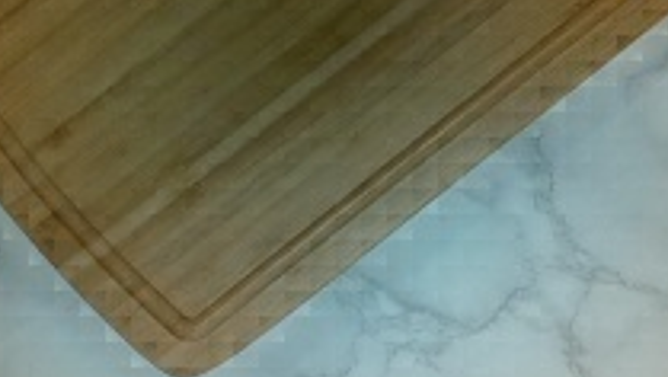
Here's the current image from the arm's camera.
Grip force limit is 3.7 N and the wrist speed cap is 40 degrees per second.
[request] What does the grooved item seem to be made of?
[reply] It seems to be made of wood, probably bamboo.
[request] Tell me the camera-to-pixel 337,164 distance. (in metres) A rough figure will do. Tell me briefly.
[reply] The camera is separated from pixel 337,164 by 0.43 m.
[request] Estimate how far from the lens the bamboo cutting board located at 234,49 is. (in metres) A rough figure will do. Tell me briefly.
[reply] The bamboo cutting board located at 234,49 lies at roughly 0.44 m from the camera.
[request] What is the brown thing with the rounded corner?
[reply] It looks like a cutting board.
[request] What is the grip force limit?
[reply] 3.7 N
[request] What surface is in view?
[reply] A pale, marble-patterned surface
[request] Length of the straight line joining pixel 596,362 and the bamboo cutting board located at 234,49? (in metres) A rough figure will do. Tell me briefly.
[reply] Going straight from pixel 596,362 to the bamboo cutting board located at 234,49 covers 0.21 m.
